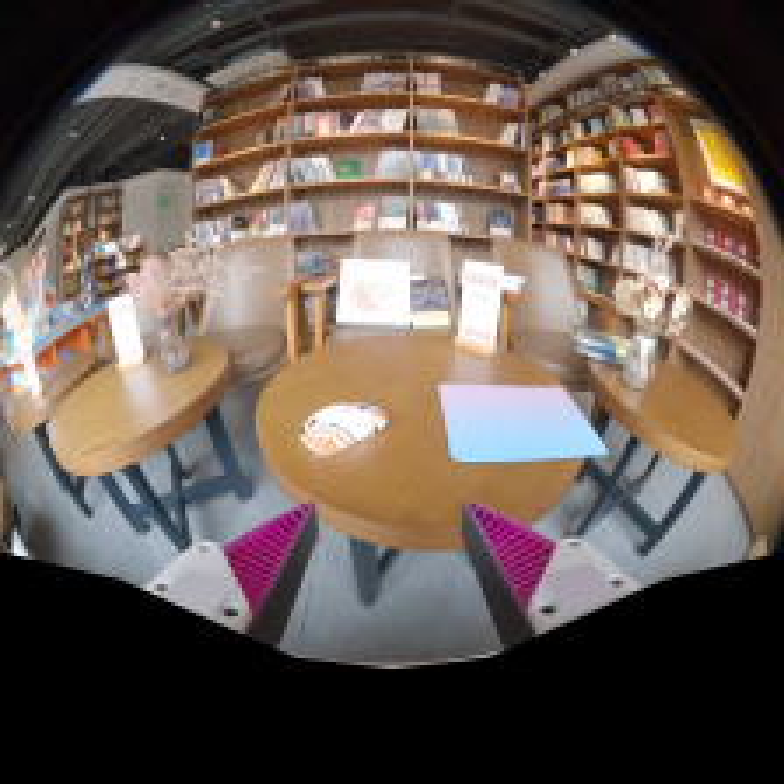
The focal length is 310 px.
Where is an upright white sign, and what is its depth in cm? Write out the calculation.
Pixel: (372, 295)
Edge pixels: (337, 294), (407, 294)
Span in pixels = 407 - 337 = 70 px
Actual span: about 28.0 cm
Depth = focal length * actual span / span in pixels = 310 * 28.0 / 70 = 124.0 cm
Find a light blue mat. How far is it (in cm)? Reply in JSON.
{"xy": [516, 425], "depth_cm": 45.2}
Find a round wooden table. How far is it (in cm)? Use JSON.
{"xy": [414, 491], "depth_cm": 34.2}
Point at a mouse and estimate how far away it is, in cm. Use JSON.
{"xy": [341, 428], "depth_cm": 40.5}
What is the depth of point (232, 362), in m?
0.902
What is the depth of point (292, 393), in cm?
52.9
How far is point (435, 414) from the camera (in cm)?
48.2
